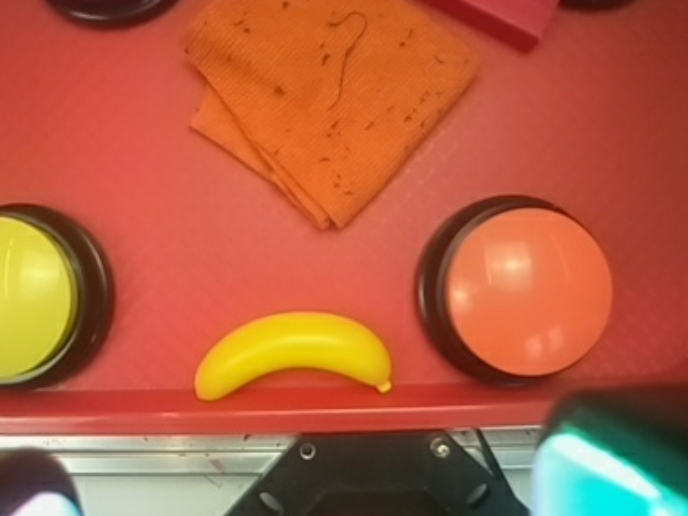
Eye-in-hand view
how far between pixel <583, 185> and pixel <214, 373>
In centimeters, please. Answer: 19.5
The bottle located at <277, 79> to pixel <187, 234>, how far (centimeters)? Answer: no bottle in view
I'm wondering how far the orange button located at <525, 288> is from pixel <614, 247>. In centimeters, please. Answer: 6.9
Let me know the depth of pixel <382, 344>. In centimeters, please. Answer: 27.9
